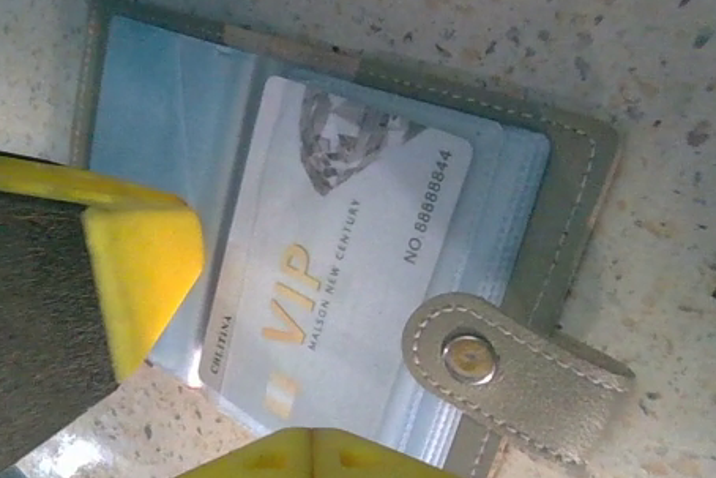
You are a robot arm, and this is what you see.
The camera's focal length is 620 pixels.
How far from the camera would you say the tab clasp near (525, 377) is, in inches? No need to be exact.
4 in.

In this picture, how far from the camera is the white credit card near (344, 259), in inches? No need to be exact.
6 in.

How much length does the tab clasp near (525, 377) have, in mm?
39 mm.

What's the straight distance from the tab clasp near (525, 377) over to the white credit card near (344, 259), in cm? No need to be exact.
5 cm.

